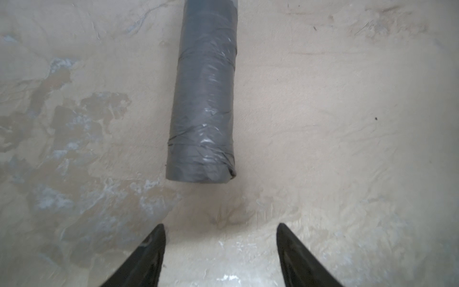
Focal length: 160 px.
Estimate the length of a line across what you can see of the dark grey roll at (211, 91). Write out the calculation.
Actual span ≈ 4.1 cm
Edges: (175, 91), (233, 91)
Apparent span = 233 − 175 = 58 px
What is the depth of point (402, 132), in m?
0.15
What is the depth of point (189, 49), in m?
0.12
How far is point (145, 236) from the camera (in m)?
0.12
